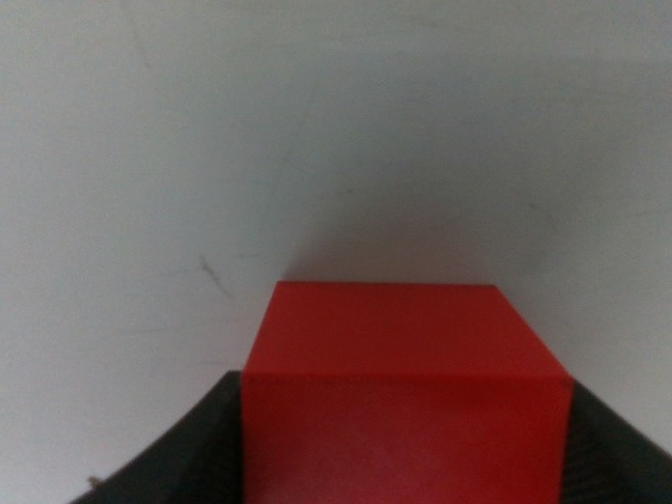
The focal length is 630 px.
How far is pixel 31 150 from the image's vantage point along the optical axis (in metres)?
0.133

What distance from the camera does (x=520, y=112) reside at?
134 mm

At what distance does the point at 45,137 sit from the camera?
13.3cm

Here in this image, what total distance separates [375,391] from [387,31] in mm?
77

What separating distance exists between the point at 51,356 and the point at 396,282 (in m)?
0.078

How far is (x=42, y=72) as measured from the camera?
0.428 feet

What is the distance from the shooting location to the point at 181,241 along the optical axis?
13.8cm

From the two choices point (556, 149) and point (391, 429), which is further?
point (556, 149)

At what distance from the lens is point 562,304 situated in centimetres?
14.2

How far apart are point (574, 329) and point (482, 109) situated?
0.054 m

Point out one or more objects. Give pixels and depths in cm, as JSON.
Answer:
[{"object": "red cube", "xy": [405, 385], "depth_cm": 9.1}]

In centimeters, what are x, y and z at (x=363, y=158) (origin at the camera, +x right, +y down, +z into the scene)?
(0.6, -2.0, 13.5)

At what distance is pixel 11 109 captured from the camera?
13.2 centimetres

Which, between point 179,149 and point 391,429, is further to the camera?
point 179,149

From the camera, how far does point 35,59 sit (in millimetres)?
130

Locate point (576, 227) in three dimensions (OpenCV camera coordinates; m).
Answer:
(0.053, -0.005, 0.139)

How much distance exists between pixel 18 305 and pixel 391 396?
9.2 centimetres
